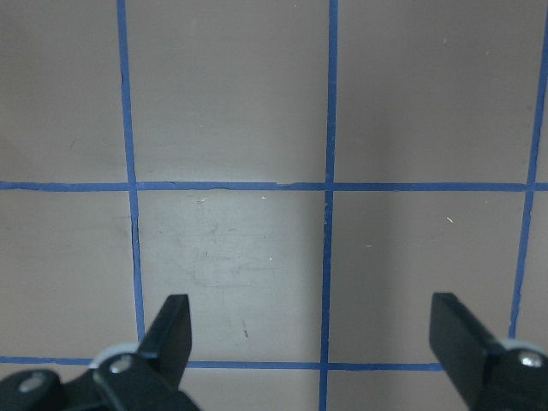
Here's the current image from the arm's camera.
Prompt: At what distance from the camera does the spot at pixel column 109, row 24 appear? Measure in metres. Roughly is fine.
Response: Depth: 0.46 metres.

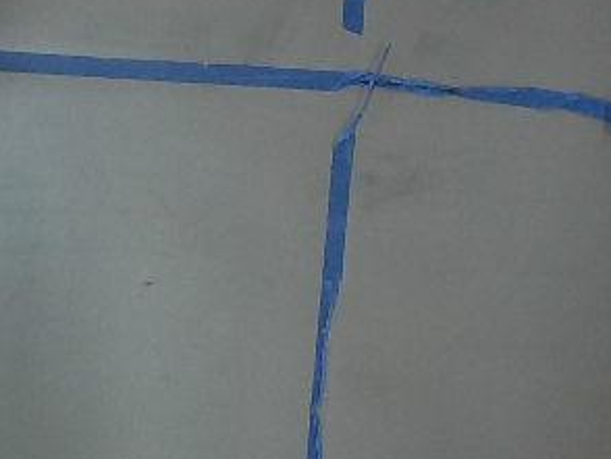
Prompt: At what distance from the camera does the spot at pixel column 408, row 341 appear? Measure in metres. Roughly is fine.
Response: Depth: 0.50 metres.

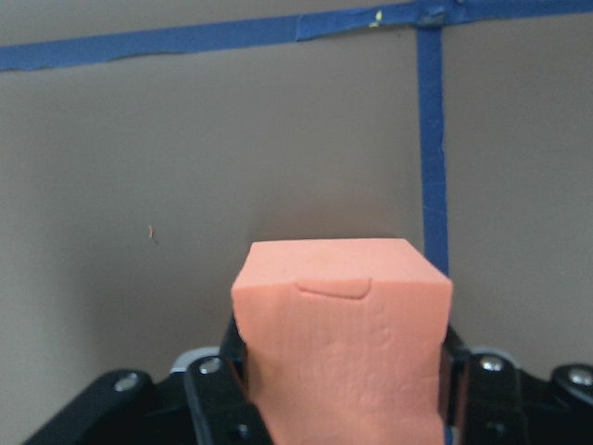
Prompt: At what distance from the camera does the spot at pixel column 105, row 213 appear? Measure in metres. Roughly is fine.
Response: Depth: 0.17 metres.

